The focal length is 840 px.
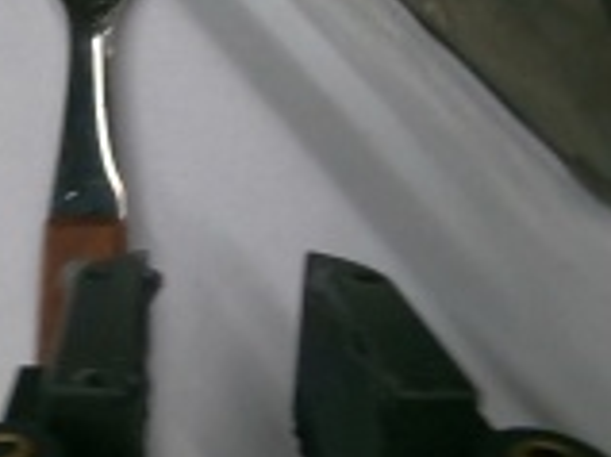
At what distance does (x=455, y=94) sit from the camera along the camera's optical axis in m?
0.145

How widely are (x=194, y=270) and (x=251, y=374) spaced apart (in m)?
0.019

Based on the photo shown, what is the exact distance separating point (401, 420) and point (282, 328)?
0.186 ft

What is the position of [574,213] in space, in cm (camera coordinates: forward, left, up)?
(13.9, -4.0, 0.2)

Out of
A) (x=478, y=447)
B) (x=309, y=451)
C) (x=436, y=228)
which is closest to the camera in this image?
(x=478, y=447)

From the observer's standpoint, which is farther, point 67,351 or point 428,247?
point 428,247

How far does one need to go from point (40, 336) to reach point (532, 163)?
8.2cm

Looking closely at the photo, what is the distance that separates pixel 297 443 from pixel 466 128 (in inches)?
2.28

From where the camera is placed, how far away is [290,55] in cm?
14.6

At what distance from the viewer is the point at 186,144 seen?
0.139 metres

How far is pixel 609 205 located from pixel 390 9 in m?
0.048

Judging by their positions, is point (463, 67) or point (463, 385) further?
point (463, 67)

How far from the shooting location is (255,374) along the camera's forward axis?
12.7cm

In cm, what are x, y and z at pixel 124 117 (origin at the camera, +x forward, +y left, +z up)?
(14.1, 3.1, 1.9)

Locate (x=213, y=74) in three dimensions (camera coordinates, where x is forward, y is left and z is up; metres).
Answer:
(0.144, 0.016, 0.026)

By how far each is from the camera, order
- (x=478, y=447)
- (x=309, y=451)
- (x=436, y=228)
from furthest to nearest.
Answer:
(x=436, y=228) > (x=309, y=451) > (x=478, y=447)

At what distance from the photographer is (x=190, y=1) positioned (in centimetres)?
14.9

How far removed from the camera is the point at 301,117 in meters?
0.142

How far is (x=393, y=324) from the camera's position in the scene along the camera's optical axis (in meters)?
0.086

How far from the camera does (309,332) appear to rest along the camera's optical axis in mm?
99

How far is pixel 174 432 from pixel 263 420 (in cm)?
1.3

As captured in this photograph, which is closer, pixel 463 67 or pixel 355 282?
pixel 355 282

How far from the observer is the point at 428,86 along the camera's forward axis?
145 mm
